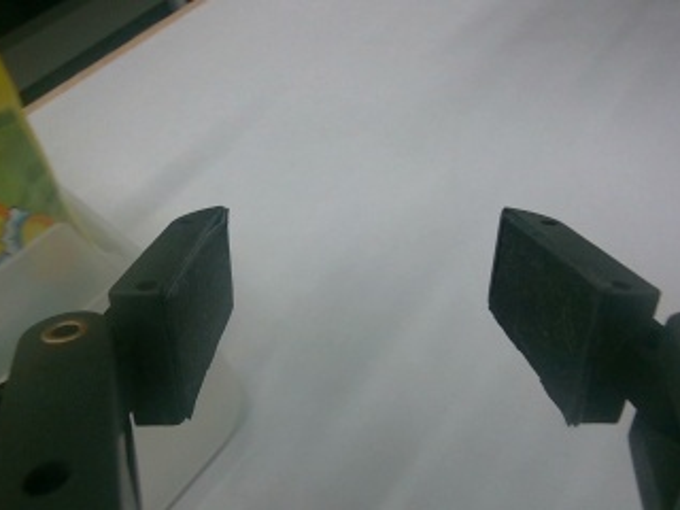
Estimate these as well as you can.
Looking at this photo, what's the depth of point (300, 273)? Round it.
21 centimetres
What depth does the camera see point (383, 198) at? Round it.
23 centimetres
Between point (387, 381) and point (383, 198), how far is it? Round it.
10 centimetres
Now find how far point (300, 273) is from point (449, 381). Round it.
8 centimetres
